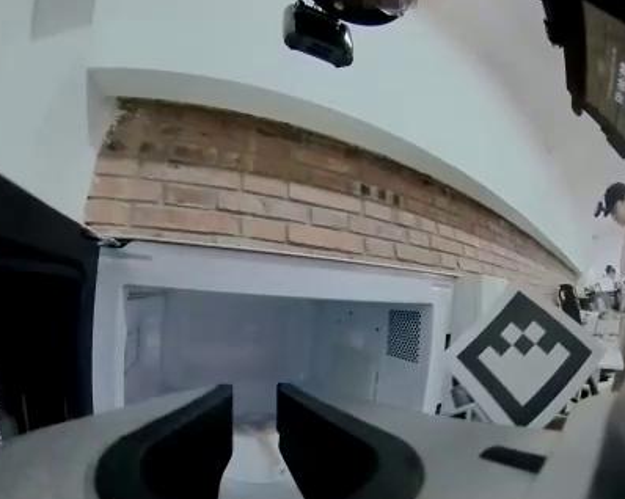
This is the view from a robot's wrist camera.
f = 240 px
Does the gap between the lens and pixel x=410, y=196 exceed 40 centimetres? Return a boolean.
True
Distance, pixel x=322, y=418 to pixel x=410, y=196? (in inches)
34.2 inches.
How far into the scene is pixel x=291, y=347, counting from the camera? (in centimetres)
43.7 centimetres.
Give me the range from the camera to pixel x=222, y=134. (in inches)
21.7 inches.
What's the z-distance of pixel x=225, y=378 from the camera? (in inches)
14.6 inches.
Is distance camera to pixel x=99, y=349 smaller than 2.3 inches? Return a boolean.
False
